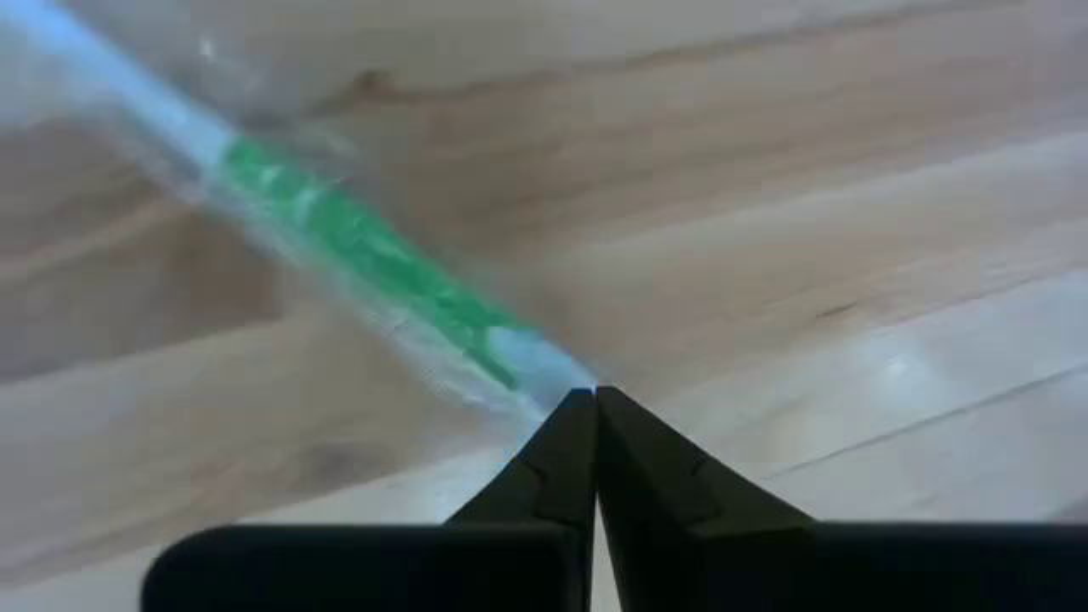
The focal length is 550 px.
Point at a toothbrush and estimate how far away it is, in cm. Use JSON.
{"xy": [293, 201], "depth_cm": 8.6}
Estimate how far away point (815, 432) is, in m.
0.158
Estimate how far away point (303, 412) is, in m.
0.104
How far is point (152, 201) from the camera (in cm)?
8.0
